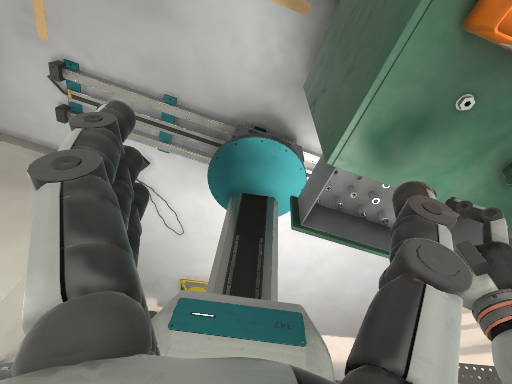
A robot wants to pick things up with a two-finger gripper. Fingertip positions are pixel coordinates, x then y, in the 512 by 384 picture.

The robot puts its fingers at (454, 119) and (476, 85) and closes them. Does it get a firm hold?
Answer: Yes

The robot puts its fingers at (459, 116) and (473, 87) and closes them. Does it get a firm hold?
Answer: Yes

